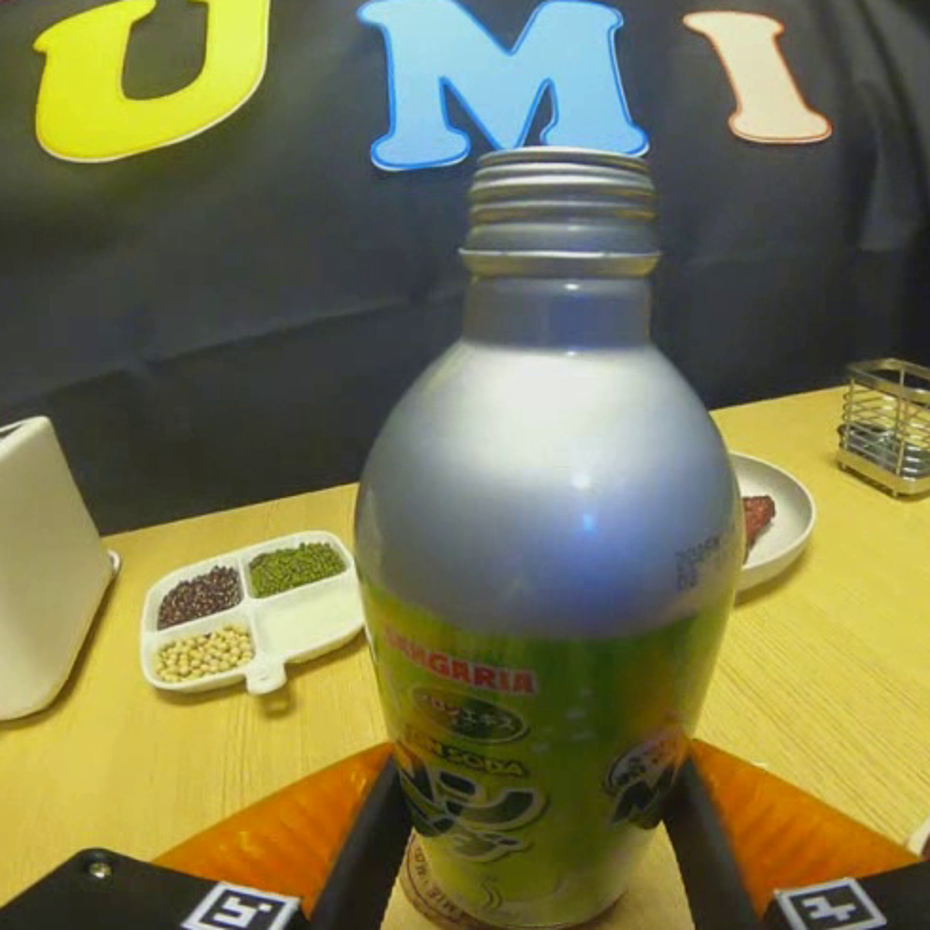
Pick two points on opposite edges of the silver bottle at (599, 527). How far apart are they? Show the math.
Physical size ≈ 5.7 cm
Edges: (358, 568), (737, 505)
Apparent size = sqrt((737 - 358)^2 + (568 - 505)^2) = 384 px
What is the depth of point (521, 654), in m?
0.08
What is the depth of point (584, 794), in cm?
10.0
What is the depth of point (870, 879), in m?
0.07
